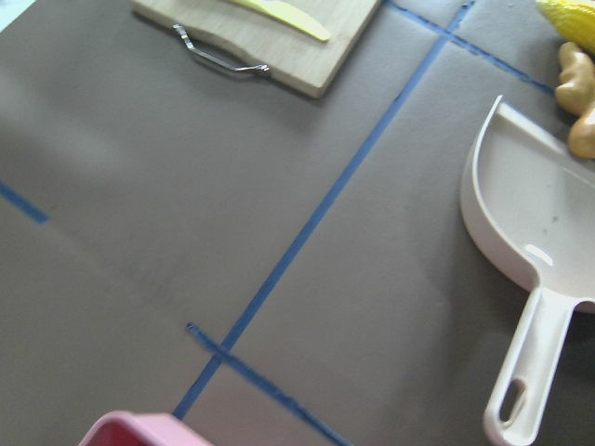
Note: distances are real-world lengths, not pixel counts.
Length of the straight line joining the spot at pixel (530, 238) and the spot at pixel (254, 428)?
30.2 cm.
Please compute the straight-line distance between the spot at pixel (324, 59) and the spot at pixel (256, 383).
32.2 cm.
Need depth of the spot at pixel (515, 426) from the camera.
30.1 cm.
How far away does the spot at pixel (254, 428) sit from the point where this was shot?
35.1 cm.
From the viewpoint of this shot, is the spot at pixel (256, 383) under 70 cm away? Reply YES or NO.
YES.
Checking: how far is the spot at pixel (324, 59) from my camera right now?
44.8 cm.
